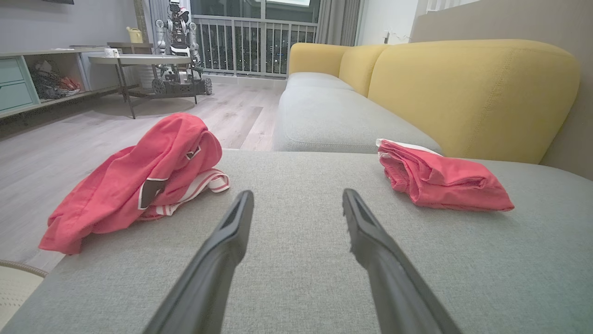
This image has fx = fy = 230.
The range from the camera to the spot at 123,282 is 8.8 in.
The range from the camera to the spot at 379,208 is 13.2 in.
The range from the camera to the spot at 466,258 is 10.3 in.
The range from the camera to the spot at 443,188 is 12.6 in.
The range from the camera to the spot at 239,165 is 17.5 in.
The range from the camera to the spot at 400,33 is 74.3 in.
